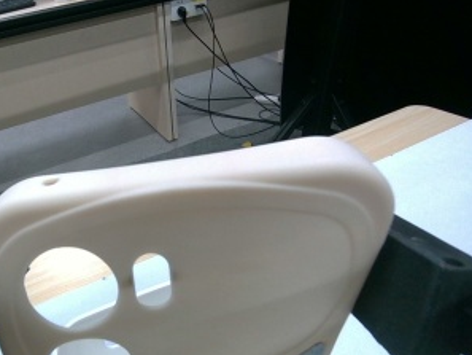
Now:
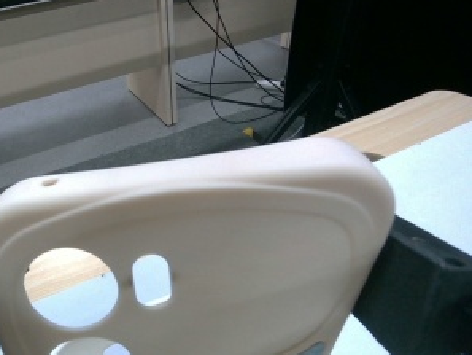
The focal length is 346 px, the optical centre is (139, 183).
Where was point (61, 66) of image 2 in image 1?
[64, 86]
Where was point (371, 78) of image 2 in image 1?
[363, 92]
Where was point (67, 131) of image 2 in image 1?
[71, 148]
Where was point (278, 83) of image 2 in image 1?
[274, 98]
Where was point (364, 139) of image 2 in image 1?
hidden
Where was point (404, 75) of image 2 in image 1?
[394, 89]
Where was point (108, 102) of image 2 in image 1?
[111, 120]
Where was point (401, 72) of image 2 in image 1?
[391, 86]
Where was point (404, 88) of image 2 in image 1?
[395, 101]
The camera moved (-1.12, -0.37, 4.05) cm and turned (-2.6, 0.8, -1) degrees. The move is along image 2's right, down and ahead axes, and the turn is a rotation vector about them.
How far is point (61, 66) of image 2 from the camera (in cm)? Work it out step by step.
Match in image 1: (64, 86)
Lens distortion: small
With the camera's turn undone = (64, 86) rotated by (2.6, -0.8, 1) degrees = (60, 67)
Shift in x = 60 - 61 = -1 px, too small to triangulate
Depth by eye ≈ 143.9 cm
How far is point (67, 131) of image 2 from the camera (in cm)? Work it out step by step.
Match in image 1: (71, 148)
Lens distortion: small
With the camera's turn undone = (71, 148) rotated by (2.6, -0.8, 1) degrees = (66, 131)
Shift in x = 66 - 67 = -1 px, too small to triangulate
Depth by eye ≈ 189.8 cm
